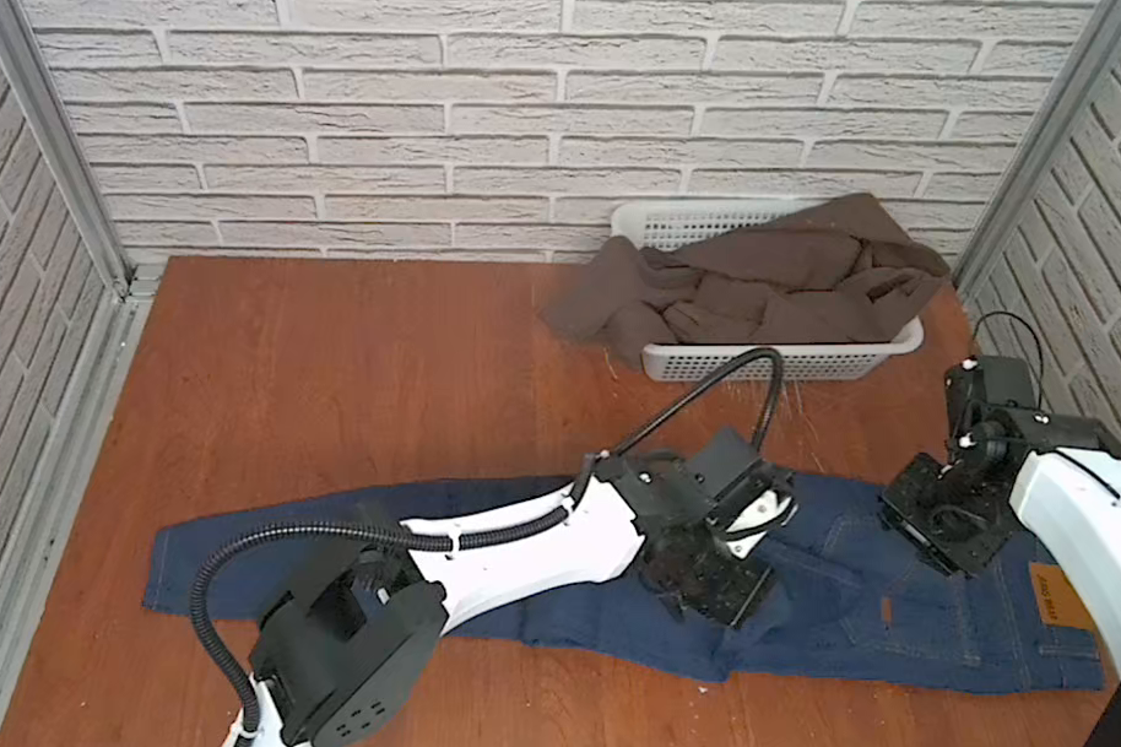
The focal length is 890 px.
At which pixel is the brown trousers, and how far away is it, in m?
(839, 269), 1.150 m
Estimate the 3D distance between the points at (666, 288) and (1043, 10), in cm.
51.9
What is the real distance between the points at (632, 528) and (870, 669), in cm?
43.0
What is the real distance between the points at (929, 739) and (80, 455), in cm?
97.8
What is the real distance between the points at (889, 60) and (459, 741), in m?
0.90
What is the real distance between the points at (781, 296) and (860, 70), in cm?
28.3
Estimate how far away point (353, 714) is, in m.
0.53
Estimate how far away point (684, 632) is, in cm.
91.6
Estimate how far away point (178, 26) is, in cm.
99.8
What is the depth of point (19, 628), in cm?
93.0
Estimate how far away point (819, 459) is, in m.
1.06
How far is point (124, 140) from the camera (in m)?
1.12
